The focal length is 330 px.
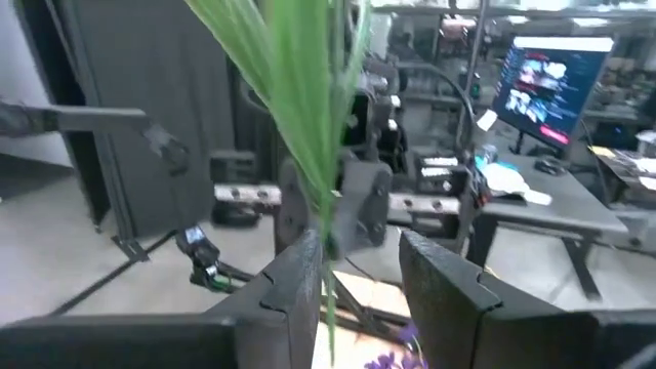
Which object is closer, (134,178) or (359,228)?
(359,228)

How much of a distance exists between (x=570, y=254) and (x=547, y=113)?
78.93 inches

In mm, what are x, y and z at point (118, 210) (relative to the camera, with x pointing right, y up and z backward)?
(-1487, -176, -2259)

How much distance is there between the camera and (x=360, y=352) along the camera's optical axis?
0.722 meters

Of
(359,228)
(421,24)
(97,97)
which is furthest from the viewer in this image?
(421,24)

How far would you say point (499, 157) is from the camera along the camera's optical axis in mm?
1430

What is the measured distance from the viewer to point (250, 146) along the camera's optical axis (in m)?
2.844

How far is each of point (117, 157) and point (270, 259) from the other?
1196 mm

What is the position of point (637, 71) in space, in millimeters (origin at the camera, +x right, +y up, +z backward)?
(2630, 991, -2856)

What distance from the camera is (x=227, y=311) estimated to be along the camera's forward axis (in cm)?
5.8

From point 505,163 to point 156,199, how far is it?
2.254m

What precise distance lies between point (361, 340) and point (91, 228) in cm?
272.2

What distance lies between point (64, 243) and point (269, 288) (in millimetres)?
3076

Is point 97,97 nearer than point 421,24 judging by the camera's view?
Yes

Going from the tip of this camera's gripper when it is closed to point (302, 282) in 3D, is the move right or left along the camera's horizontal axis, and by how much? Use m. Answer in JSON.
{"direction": "left", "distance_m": 0.017}

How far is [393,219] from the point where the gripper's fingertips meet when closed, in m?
0.143

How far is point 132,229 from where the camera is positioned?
2358mm

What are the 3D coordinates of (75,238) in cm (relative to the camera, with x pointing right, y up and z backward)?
(-195.5, -40.1, -246.8)

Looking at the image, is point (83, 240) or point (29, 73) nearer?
point (83, 240)

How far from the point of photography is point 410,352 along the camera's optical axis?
0.726m

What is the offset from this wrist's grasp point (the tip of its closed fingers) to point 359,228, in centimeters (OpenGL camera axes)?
(0.4, -0.6, -8.1)

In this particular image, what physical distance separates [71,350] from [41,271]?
2.862 m

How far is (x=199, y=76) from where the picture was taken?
231.7 cm

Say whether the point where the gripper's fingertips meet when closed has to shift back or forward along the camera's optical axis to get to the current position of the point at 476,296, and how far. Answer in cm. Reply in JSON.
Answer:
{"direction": "back", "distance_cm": 4.6}

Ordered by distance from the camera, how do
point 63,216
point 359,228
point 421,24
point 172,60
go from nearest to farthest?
point 359,228 → point 172,60 → point 63,216 → point 421,24

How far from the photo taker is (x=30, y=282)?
202.7 cm

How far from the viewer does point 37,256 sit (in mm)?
2251
